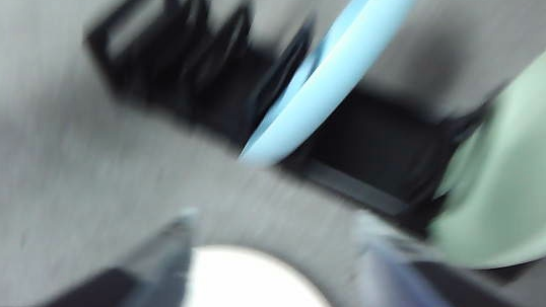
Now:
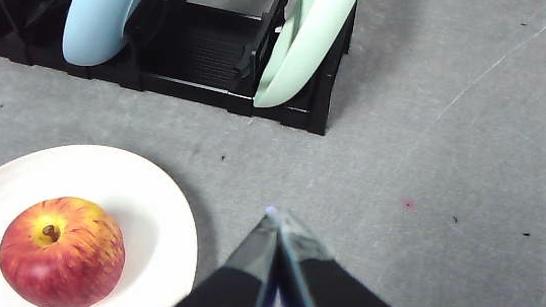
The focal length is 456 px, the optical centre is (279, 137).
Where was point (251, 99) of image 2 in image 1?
[428, 228]
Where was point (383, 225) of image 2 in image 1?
out of view
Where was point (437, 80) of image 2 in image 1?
out of view
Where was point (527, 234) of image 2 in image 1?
out of view
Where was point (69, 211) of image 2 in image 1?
out of view
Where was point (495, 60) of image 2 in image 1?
out of view
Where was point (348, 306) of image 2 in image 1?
on the gripper
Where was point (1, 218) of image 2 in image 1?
out of view
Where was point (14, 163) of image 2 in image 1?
hidden
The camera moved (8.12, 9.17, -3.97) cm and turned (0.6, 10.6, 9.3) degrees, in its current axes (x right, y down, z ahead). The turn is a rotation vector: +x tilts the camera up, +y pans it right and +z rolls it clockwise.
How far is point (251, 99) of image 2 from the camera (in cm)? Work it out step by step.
Match in image 1: (428, 228)
Lens distortion: small
Corrected for the turn = (428, 228) rotated by (-0.6, -10.6, -9.3) degrees = (352, 211)
Disparity in y = 211 - 99 = 112 px
Pixels from centre = 211 - 137 = 74 px
Depth = (focal length * move down - pixels from centre * move ahead) / disparity = (456 * 9.17 - 74 * (-3.97)) / 112 = (4181.52 - (-293.78)) / 112 = 4475.3 / 112 = 40.0 cm
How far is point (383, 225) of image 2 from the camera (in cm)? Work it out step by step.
Match in image 1: out of view, so can't triangulate
Depth ~ 35.7 cm
